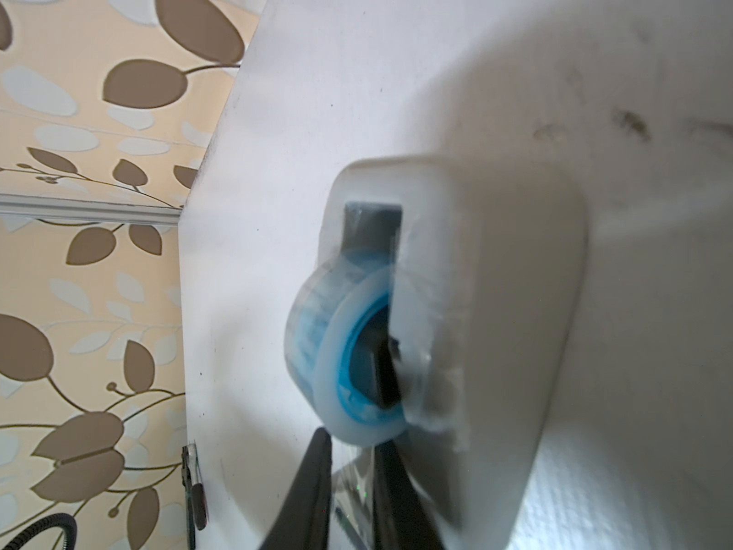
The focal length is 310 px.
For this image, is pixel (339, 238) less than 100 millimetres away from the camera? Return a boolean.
True
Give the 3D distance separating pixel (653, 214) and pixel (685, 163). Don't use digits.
Eleven millimetres.
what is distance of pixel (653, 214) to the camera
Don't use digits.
Seventy-eight millimetres.
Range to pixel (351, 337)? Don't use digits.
Seventy millimetres.
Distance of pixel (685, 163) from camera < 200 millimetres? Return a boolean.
True
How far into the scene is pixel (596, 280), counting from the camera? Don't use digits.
Eighty-seven millimetres.
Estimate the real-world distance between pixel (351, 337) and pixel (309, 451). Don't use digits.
Thirty-eight millimetres.
